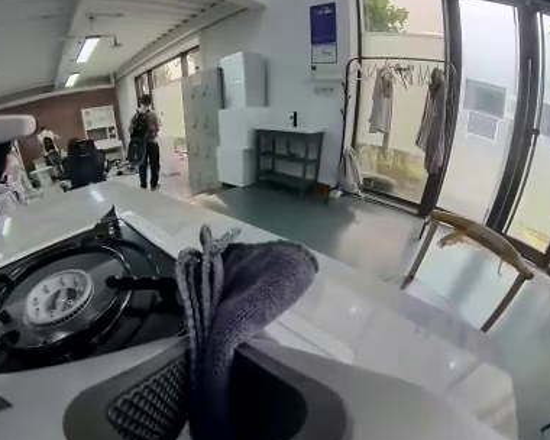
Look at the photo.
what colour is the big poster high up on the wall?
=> it's mostly dark blue.
Is the spot at pixel (337, 174) set back farther from the camera than the stove @ (60, 295)?
=> Yes.
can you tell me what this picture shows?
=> a gripper is holding a purplish-grey cloth over a white counter with a gas stove, in a bright room with a clothes rack, a chair and a person standing in the background.
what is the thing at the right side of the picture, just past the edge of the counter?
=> it's a wooden chair.
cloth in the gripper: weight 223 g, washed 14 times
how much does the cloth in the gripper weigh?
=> 223 g
